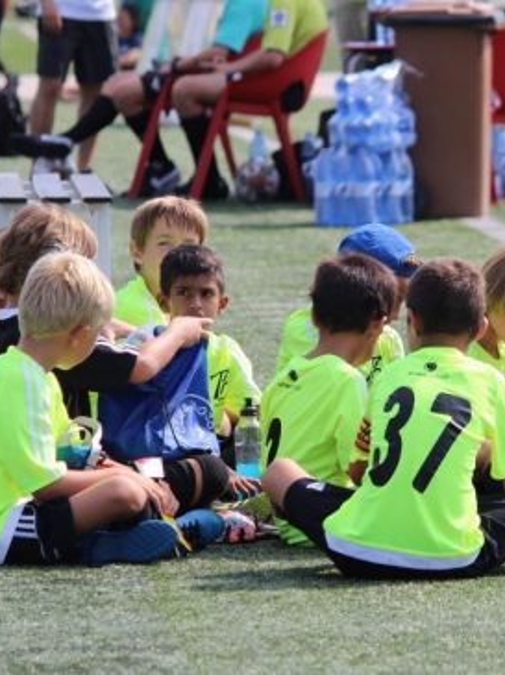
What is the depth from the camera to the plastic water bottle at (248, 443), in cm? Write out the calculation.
Edge pixels: (247, 399), (249, 478)
Actual size across the line of sight ≈ 23.8 cm
Size in pixels = √((249 − 247)² + (478 − 399)²) = 79 px
Focal length ≈ 4380 px
Distance = focal length × actual size ÷ size in pixels = 4380 × 23.8 ÷ 79 = 1319.5 cm
